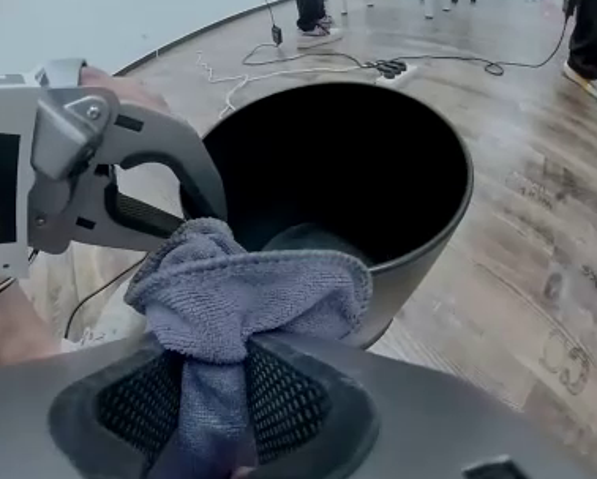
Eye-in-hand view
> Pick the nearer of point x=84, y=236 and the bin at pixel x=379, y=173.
point x=84, y=236
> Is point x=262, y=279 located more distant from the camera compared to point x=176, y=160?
no
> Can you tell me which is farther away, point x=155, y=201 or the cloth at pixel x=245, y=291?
point x=155, y=201
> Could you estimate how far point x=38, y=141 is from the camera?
about 0.05 m
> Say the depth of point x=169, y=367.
about 0.08 m
